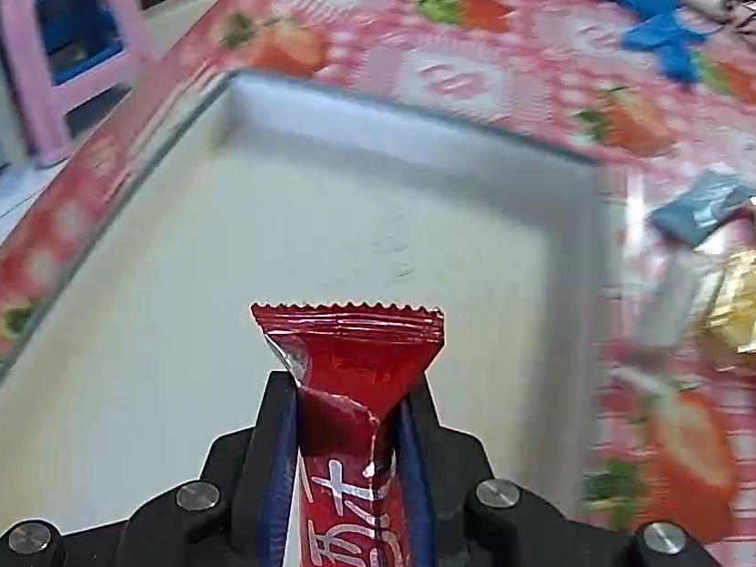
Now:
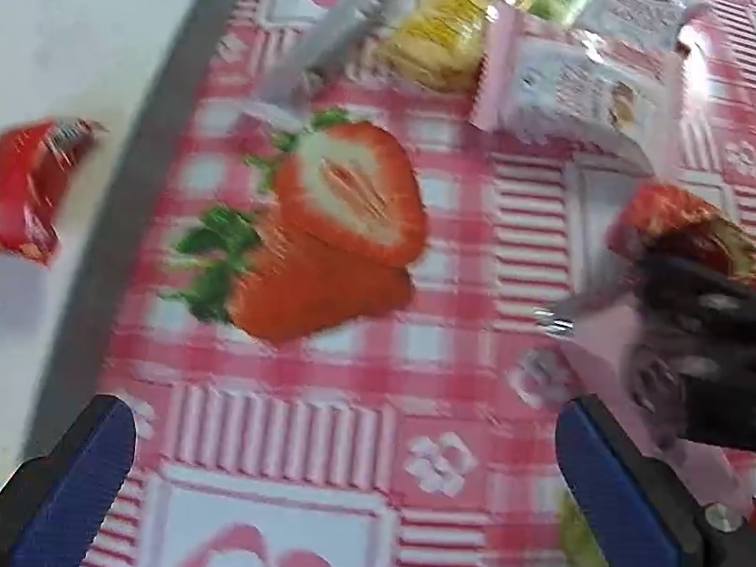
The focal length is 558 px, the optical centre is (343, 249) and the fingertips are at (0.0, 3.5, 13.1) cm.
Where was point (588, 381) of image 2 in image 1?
out of view
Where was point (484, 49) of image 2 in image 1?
out of view
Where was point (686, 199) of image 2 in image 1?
out of view
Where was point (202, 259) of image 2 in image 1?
[611, 502]
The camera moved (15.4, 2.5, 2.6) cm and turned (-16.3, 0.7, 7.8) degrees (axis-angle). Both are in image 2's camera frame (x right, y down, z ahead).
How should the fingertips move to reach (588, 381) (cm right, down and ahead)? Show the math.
Same point in image 1: out of view, so can't triangulate
Depth by eye: about 15.2 cm
Right of the camera: about 7.3 cm
Down from the camera: about 3.9 cm
From the fingertips = (right, down, depth) - fingertips = (7.3, 3.9, 15.2) - (0.0, 3.5, 13.1) = (7.3, 0.4, 2.1) cm
If I closed now, would that point be between the fingertips? no
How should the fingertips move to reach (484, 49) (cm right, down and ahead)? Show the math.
Same point in image 1: out of view, so can't triangulate
Depth by eye: about 19.1 cm
Right of the camera: about 5.2 cm
Down from the camera: about -7.3 cm
From the fingertips = (right, down, depth) - fingertips = (5.2, -7.3, 19.1) - (0.0, 3.5, 13.1) = (5.2, -10.8, 6.0) cm
If I closed now, would that point be between the fingertips? no
